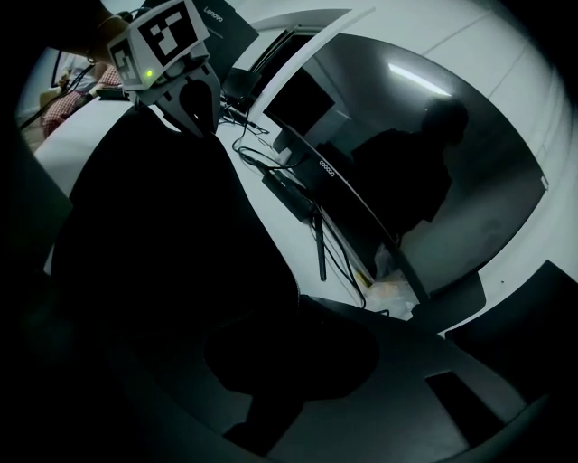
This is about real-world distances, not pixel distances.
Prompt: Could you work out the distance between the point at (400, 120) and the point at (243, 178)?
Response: It's about 30.8 cm.

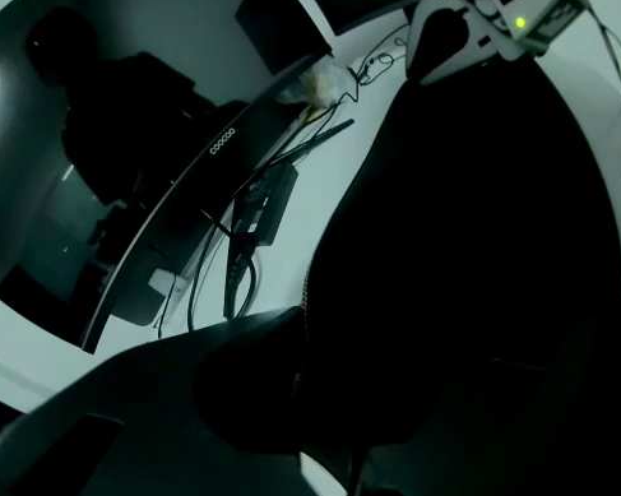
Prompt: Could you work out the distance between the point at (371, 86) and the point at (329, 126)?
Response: It's about 15.5 cm.

